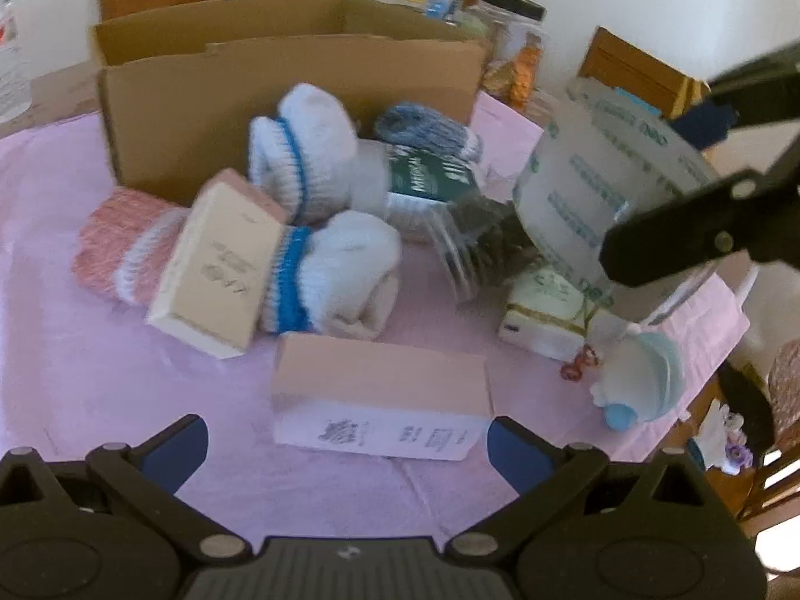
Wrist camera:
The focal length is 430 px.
What is the maximum extent of the cardboard box at column 354, row 397? (in centimeters) Round it.
=> 8 cm
Which one's nearer, the cardboard box at column 354, row 397 or the pink cloth at column 8, row 355?
=> the cardboard box
